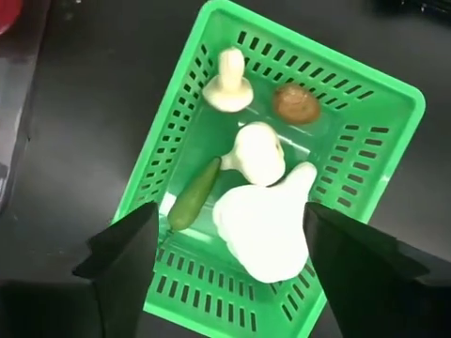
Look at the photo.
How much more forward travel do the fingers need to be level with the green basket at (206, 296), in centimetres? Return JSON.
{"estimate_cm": 4.6}
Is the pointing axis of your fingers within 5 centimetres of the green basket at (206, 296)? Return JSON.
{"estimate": false}
